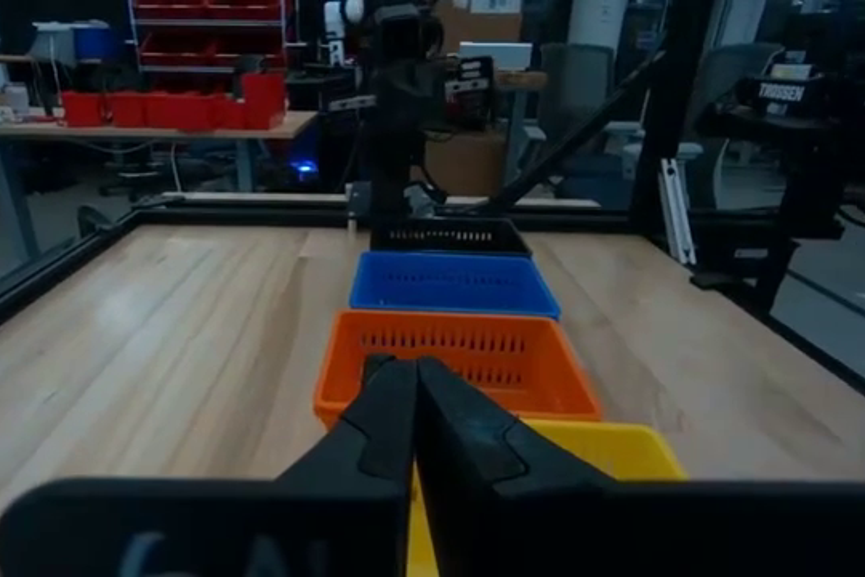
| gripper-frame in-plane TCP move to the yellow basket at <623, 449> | 0.109 m right, 0.099 m down |
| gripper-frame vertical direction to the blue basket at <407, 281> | down |
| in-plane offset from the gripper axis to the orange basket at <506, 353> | 0.082 m right, 0.109 m down |
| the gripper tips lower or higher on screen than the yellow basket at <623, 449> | higher |
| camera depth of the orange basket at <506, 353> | 0.366 m |
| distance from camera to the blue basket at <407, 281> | 0.476 m |
